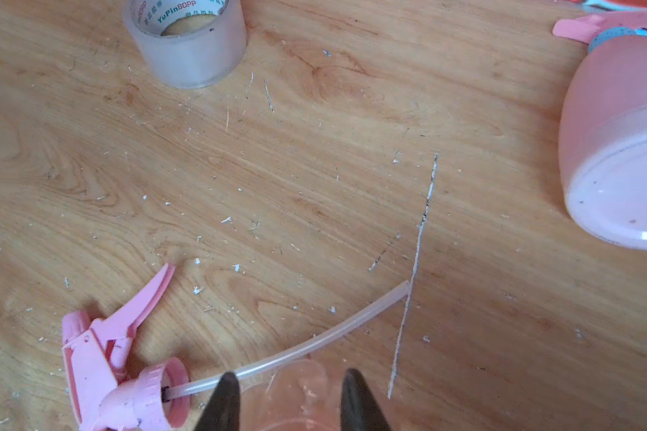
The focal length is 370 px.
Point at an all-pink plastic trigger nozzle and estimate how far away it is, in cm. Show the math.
Pixel: (116, 403)
Endpoints: (70, 390), (187, 375)
Size in the image = √((187 − 70)² + (390 − 375)²) = 118 px
Actual size ≈ 6.4 cm
Depth = focal length × actual size ÷ size in the image = 370 × 6.4 ÷ 118 = 20.1 cm
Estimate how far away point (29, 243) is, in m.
0.262
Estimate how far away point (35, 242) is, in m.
0.262
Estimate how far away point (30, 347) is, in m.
0.230
